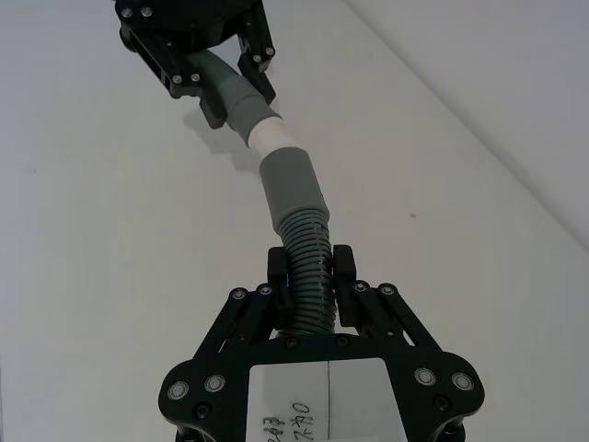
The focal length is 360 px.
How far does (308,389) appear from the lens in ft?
0.342

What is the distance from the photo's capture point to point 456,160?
35.8 cm

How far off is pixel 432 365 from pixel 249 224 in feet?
0.654

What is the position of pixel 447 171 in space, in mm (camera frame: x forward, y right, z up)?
(349, 146, 48)

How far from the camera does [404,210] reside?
1.039ft

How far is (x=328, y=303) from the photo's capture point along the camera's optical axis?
14.9 centimetres

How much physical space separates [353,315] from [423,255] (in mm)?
168

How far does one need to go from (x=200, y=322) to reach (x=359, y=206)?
160 millimetres

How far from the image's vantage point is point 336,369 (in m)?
0.109

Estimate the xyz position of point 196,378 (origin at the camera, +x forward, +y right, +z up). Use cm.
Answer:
(10.8, -3.0, -4.7)

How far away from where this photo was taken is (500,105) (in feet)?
1.273

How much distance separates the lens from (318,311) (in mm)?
147

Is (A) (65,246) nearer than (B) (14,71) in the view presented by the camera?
Yes

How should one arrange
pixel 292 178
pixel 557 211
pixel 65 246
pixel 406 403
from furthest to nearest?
pixel 557 211 > pixel 65 246 > pixel 292 178 > pixel 406 403

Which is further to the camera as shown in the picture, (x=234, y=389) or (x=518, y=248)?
(x=518, y=248)

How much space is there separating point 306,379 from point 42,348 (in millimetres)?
200

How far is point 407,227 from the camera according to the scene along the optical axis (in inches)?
12.08

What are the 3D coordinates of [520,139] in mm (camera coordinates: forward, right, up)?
(382, 239, 87)

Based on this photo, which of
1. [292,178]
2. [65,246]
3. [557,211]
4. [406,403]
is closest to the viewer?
[406,403]

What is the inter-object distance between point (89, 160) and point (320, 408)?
0.963 feet

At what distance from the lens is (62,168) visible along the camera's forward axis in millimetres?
298

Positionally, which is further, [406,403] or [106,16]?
[106,16]

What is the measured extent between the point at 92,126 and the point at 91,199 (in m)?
0.083
